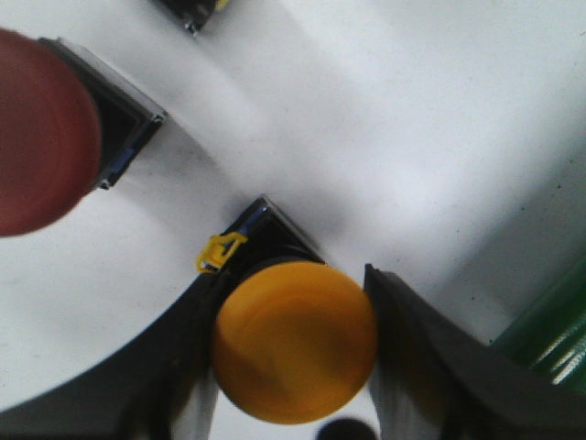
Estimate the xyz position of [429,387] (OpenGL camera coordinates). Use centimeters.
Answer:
(2.4, -3.3, -8.0)

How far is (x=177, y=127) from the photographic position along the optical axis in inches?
6.18

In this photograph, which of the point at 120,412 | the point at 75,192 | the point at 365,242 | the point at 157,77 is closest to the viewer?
the point at 120,412

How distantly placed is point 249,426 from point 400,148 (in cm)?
12.9

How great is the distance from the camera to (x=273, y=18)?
0.501 feet

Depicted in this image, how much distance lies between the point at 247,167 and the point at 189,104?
3.0cm

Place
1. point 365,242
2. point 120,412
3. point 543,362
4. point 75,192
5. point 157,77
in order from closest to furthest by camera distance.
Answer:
point 120,412 < point 75,192 < point 543,362 < point 157,77 < point 365,242

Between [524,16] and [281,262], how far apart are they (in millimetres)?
125

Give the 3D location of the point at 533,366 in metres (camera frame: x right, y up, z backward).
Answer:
(0.063, -0.044, -0.119)

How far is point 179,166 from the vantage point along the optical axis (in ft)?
0.525

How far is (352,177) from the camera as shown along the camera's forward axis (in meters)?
0.170

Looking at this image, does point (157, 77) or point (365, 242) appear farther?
point (365, 242)

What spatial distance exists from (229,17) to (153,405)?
124mm

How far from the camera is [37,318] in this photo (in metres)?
0.165

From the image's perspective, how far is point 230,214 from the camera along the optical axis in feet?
0.546

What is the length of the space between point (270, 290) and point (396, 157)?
91 millimetres

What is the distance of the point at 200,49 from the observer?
0.152 m

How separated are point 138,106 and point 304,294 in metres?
0.071

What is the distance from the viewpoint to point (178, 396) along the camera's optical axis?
0.077 meters

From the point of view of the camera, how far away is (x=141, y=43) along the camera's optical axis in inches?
5.87

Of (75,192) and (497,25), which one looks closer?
(75,192)

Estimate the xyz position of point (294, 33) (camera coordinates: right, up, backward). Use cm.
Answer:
(0.0, 5.7, -15.5)

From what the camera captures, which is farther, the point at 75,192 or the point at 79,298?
the point at 79,298
